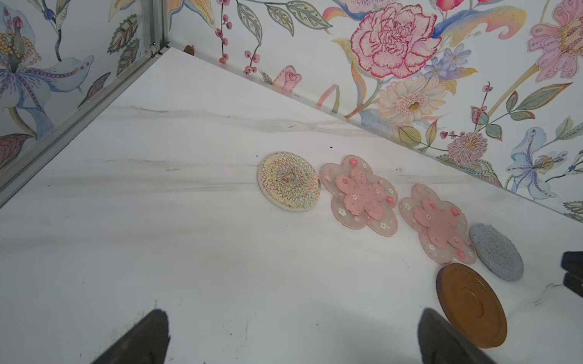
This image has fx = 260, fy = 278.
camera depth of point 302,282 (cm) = 32.3
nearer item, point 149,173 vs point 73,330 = point 73,330
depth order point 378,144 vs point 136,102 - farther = point 378,144
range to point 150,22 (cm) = 49.8
